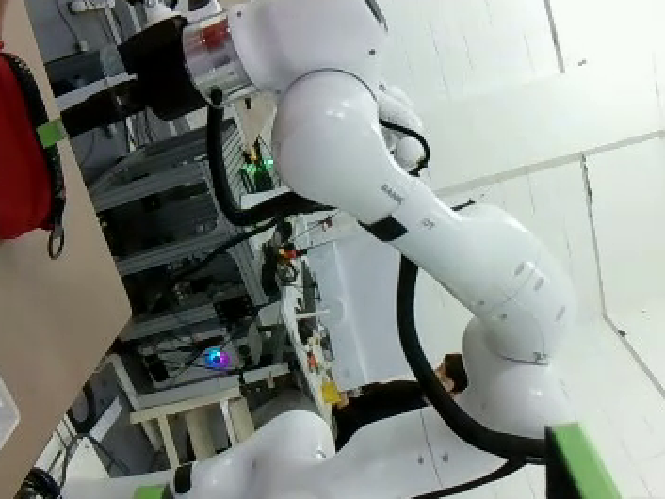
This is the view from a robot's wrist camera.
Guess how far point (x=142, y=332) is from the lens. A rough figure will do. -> 280 centimetres or so.
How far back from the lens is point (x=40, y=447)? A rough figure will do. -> It's about 69 centimetres away.
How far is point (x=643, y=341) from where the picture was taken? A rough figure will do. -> I'd say 403 centimetres.
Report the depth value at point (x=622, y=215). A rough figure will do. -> 408 centimetres, roughly.
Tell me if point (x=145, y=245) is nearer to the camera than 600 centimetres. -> Yes.
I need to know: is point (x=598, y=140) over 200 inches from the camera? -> No.
